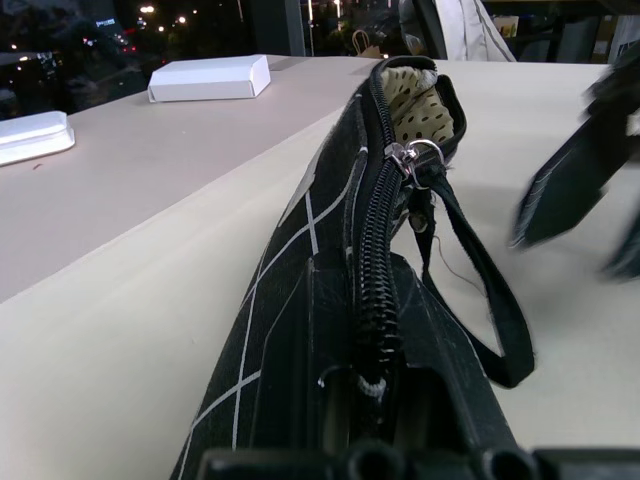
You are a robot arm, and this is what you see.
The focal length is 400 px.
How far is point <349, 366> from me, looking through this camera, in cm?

Point <349, 366> sits about 6.2 centimetres away.

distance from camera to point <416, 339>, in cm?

I'd say 6.3 centimetres.

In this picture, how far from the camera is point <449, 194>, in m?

That's 0.109 metres.

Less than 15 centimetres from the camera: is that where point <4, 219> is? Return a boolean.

False

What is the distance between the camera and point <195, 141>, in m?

The camera is 0.430 metres from point <195, 141>.

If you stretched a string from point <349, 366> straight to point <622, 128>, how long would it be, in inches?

That's roughly 6.7 inches.

